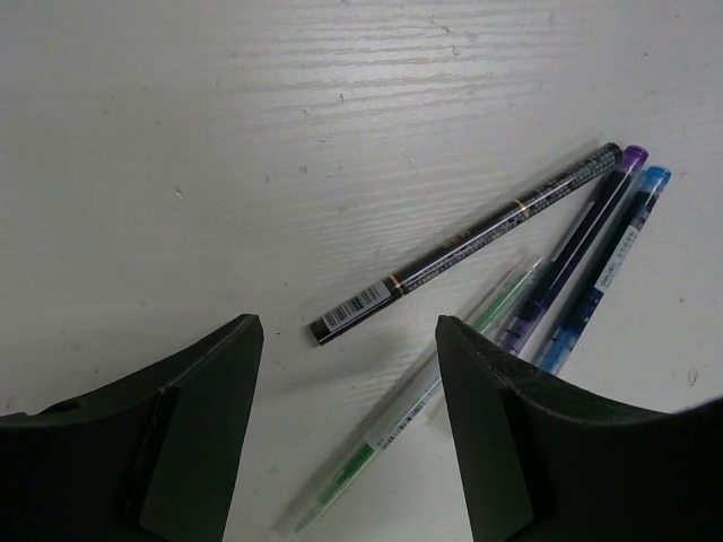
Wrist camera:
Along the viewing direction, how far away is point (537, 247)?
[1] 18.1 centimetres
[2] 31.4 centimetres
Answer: 1
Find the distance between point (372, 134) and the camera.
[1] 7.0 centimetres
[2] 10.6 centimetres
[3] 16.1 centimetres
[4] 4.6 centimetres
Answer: 3
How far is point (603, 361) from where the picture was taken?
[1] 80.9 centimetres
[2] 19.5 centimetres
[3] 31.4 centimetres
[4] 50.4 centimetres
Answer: 2
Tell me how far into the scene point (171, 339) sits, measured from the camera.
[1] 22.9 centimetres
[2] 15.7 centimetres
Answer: 2
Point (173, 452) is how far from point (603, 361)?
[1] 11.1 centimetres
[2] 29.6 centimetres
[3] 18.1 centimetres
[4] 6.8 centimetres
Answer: 3
